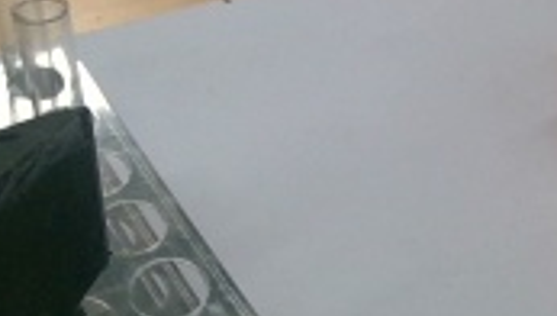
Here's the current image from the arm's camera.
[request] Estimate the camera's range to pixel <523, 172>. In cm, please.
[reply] The depth is 32.8 cm.
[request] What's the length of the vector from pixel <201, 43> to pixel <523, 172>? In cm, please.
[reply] Looks like 18.1 cm.
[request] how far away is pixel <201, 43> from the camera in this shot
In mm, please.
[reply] 381 mm or so.
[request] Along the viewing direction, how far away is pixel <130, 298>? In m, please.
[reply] Approximately 0.182 m.
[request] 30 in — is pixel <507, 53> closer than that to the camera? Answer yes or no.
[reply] yes
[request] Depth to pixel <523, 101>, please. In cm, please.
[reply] 36.7 cm from the camera.
